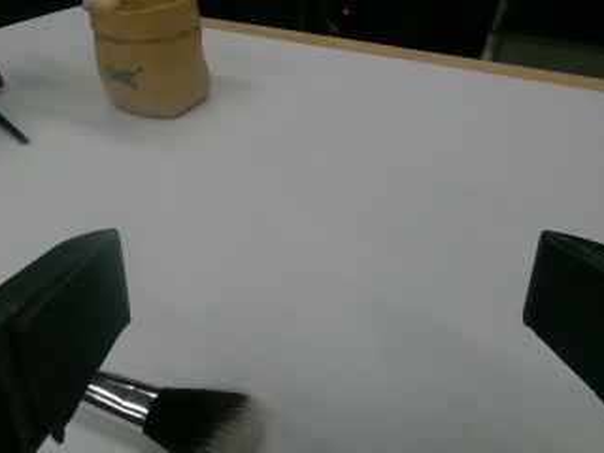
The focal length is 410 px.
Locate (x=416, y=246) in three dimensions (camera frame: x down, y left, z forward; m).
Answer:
(0.010, -0.056, 0.204)

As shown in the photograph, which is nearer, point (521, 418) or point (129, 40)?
point (521, 418)

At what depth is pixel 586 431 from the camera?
0.138 m

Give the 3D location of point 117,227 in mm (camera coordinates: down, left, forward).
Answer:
(0, 99, 217)

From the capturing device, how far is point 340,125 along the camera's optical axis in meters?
0.301

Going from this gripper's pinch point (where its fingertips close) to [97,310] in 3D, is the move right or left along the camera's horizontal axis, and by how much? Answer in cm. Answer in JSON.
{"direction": "left", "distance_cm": 4.2}

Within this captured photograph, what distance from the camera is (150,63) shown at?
28.1 centimetres

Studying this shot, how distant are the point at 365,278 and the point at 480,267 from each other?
55mm

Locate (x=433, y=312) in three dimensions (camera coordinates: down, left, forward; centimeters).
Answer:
(3.6, -5.5, 17.4)

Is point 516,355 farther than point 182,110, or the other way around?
point 182,110

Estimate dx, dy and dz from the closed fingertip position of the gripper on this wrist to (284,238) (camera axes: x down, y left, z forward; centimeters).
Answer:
(0.0, 1.4, 9.7)

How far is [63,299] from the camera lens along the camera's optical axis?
0.206 ft

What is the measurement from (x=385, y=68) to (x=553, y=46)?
1.383m

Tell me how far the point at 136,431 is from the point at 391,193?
17.2cm

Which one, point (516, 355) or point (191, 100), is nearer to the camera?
point (516, 355)

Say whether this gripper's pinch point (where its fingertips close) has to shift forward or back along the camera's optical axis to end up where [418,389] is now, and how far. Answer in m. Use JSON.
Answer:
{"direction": "forward", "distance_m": 0.036}

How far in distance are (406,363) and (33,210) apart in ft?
0.707

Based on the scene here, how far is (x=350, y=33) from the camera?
1.901 metres

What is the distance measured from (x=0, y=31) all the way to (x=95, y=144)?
1.191ft

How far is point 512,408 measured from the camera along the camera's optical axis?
0.143 metres

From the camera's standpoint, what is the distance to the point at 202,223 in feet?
0.717

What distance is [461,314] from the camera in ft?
0.570

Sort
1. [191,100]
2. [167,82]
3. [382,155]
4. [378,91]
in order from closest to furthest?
[382,155]
[167,82]
[191,100]
[378,91]

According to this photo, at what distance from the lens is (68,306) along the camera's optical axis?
0.211 feet

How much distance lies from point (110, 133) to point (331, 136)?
0.530 ft

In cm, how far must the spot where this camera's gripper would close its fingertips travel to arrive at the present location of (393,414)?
7.0

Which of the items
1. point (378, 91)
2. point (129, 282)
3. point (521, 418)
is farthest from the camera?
point (378, 91)
